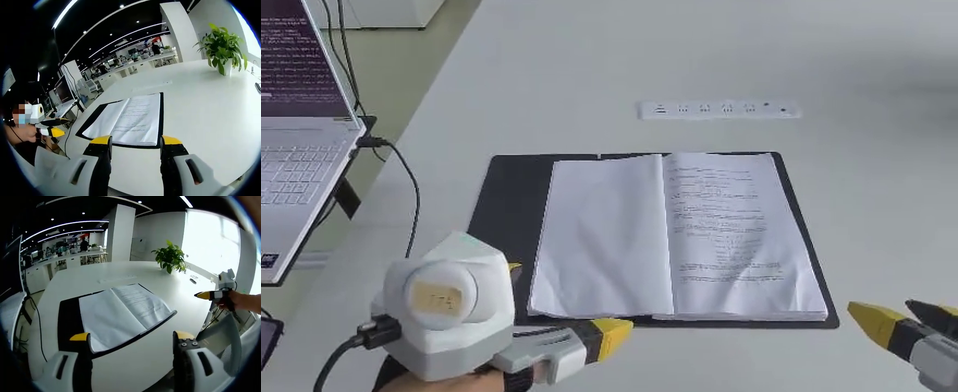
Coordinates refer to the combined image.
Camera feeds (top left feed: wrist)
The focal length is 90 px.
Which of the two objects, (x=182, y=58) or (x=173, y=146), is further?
(x=182, y=58)

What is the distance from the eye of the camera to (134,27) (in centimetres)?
353.2

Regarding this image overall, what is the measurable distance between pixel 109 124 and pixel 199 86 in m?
0.501

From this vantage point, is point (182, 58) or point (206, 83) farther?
point (182, 58)

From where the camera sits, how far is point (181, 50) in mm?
2019

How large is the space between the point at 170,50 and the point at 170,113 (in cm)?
447.7

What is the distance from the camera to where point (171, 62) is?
3602mm

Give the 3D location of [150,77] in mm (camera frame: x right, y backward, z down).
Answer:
(153, -768, -204)

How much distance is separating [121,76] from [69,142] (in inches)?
115.79

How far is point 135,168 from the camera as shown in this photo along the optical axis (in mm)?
175

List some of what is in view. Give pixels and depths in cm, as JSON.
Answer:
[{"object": "folder", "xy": [91, 120], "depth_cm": 48.1}]

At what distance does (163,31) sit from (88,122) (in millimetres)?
7344

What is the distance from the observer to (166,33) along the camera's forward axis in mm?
4837

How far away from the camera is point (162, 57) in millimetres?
2117

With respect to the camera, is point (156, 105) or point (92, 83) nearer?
point (156, 105)

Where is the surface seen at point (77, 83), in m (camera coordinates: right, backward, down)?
(-2.751, -3.510, -0.782)

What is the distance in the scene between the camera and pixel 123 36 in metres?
4.270

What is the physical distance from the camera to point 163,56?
235.3 cm
